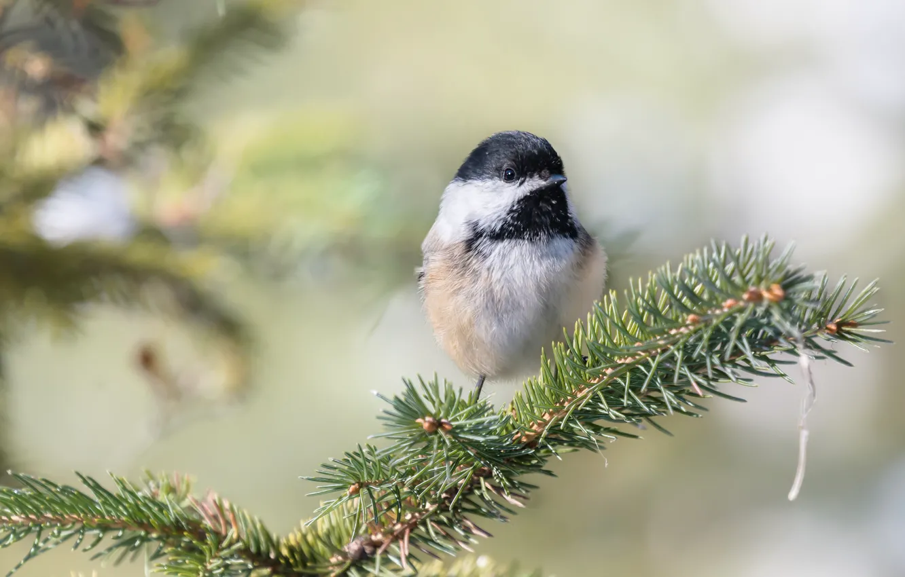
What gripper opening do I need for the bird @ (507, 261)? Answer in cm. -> 5.1 cm
